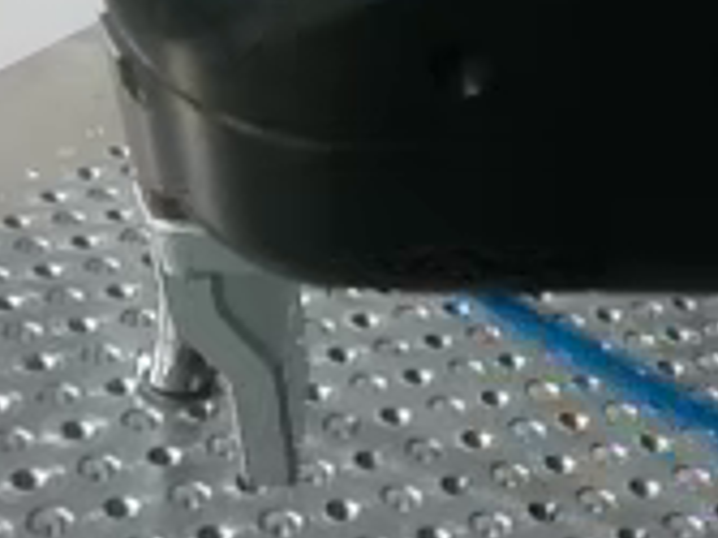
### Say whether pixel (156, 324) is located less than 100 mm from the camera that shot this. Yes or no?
No

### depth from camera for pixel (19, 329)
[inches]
Depth: 12.4 in.

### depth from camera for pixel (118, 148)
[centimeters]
That's 41.9 cm.

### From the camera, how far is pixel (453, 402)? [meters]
About 0.313 m from the camera.

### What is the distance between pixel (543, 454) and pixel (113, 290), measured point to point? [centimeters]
~11.9 cm

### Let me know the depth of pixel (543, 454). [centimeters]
Close to 29.8 cm.

